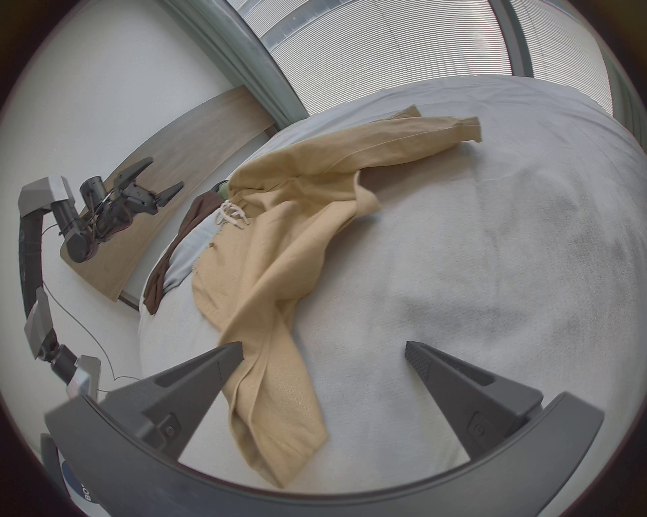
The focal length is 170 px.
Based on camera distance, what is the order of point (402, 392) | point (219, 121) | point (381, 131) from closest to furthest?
point (402, 392) → point (381, 131) → point (219, 121)

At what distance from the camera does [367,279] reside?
0.124 metres

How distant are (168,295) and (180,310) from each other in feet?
0.469

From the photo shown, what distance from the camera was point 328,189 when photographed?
0.183 meters

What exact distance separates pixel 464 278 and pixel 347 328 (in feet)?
0.265

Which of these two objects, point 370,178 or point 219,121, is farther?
point 219,121

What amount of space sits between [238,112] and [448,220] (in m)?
1.364

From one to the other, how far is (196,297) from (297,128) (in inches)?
37.53

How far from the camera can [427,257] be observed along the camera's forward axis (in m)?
0.108

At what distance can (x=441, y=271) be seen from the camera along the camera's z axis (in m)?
0.098

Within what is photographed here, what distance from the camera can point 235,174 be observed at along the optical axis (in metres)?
0.287

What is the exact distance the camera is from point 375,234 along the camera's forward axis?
0.143 meters

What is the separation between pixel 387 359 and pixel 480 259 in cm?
8.5

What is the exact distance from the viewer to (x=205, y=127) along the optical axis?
0.744m

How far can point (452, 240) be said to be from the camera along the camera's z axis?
0.104 m

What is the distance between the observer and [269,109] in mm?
968

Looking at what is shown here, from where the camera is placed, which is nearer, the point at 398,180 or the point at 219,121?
the point at 398,180

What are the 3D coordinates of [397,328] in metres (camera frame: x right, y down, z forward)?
(0.044, 0.041, 0.094)

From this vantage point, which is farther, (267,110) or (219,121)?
(267,110)

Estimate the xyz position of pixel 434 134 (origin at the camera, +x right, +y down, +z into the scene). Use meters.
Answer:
(0.100, -0.112, 0.119)

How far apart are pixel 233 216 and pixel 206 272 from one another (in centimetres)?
11.7

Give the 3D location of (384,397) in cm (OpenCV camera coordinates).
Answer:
(3.3, 7.3, 7.5)

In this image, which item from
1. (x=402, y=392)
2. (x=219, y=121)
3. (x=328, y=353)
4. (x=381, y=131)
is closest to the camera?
(x=402, y=392)
